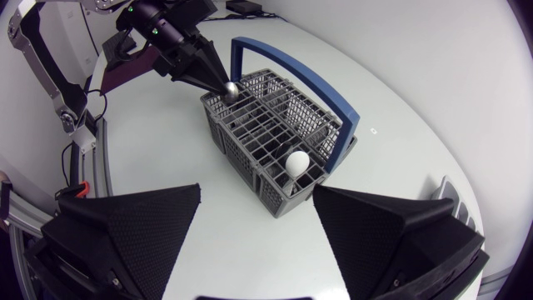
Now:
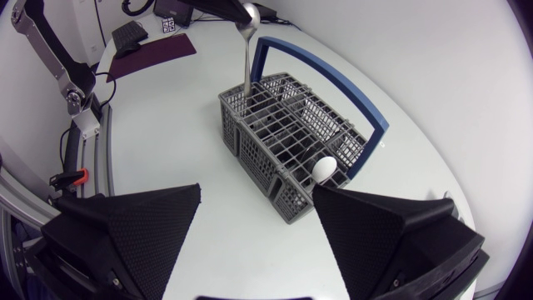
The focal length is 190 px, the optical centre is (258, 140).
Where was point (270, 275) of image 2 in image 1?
[262, 268]
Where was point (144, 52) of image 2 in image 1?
[133, 62]
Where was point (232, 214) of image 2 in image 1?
[223, 211]
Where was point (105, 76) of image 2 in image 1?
[96, 92]
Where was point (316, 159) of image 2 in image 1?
[290, 154]
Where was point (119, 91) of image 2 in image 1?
[112, 103]
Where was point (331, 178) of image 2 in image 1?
[307, 173]
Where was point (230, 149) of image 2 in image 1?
[219, 148]
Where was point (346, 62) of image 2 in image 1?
[335, 49]
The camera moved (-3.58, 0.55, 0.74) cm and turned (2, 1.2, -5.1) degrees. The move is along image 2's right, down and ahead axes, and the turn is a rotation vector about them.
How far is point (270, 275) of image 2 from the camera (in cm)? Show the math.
Match in image 1: (262, 268)
Lens distortion: too large to triangulate
Depth by eye ~ 23.6 cm
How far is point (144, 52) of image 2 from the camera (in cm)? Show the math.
Match in image 1: (133, 62)
Lens distortion: too large to triangulate
Depth by eye ~ 59.9 cm
